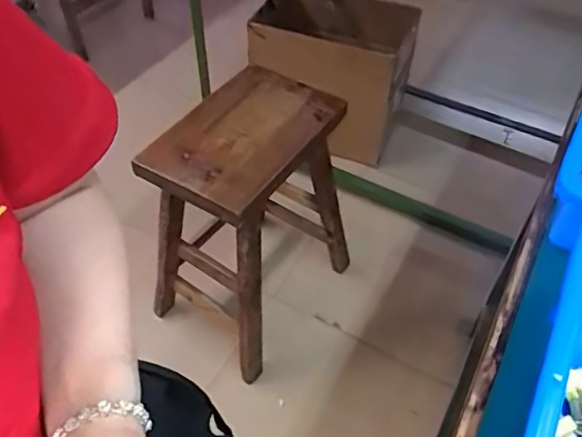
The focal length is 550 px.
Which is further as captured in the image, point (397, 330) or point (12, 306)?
point (397, 330)

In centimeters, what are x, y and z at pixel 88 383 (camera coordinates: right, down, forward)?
(-11.0, 8.9, 30.1)

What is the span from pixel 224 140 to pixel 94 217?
0.51m

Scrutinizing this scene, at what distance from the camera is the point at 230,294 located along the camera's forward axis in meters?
1.03

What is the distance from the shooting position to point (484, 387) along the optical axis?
32.1 centimetres

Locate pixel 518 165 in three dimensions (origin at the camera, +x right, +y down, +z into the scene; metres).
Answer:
(0.607, -0.141, 1.468)

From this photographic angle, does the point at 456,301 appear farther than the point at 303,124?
Yes

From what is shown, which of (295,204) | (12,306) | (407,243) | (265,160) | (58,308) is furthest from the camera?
(407,243)

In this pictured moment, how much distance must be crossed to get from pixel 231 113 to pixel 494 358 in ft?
2.21

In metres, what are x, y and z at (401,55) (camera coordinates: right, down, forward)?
(0.273, -0.403, 1.362)

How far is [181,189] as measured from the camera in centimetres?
81.4

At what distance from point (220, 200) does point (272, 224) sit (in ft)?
1.65

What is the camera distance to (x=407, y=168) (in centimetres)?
141.6

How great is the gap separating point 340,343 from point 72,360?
0.89m

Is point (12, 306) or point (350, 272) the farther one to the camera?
point (350, 272)

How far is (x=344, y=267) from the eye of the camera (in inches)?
48.10

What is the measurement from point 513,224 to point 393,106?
0.46 meters

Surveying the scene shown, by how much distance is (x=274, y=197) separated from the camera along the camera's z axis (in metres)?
1.19

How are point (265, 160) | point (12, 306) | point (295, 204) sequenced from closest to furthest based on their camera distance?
point (12, 306) < point (265, 160) < point (295, 204)

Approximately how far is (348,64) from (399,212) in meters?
0.37

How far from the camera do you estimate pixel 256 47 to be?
1.34 m

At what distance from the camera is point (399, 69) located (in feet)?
4.64

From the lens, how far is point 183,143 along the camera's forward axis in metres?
0.86
